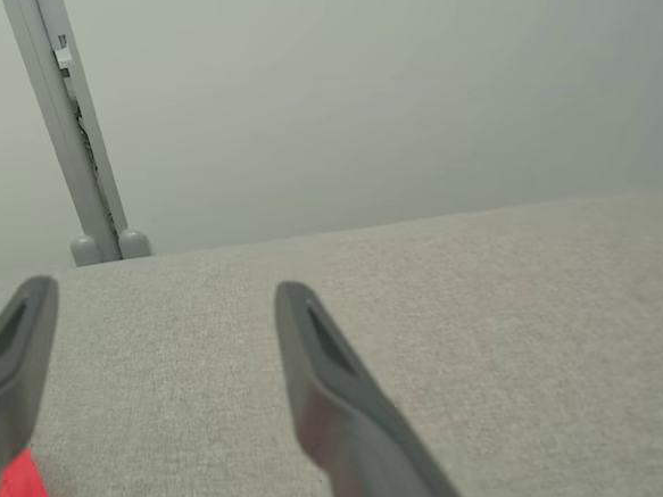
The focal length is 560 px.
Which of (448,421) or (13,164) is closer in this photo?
(448,421)

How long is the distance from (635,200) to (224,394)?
327 mm

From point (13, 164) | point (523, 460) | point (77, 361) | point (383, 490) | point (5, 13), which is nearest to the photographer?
point (383, 490)

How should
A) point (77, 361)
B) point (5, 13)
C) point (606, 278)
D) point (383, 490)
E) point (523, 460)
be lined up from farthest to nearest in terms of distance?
point (5, 13) → point (606, 278) → point (77, 361) → point (523, 460) → point (383, 490)

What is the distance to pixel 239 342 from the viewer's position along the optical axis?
31.2cm

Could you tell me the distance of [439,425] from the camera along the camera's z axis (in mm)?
261

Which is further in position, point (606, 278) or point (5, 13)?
point (5, 13)

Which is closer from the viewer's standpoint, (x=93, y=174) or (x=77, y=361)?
(x=77, y=361)

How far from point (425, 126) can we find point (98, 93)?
38.0 centimetres

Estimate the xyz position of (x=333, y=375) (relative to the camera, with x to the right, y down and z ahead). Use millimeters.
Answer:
(0, 19, 85)

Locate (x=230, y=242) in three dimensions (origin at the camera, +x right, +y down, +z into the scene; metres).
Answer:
(-0.133, -0.009, 0.738)

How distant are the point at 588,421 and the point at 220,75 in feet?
1.65

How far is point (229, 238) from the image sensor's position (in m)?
0.73

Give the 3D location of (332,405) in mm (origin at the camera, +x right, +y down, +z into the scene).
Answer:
(0, 22, 81)

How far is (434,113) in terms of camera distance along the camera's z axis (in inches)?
26.87

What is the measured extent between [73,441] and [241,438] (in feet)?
0.28

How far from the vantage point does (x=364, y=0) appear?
61.0 cm

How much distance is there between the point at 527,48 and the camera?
0.66m

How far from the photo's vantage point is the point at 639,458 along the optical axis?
0.25m

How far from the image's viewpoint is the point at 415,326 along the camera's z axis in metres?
0.32

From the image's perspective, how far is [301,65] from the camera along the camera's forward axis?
63.3cm

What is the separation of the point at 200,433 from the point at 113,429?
45 millimetres

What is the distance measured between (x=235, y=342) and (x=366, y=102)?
1.394ft
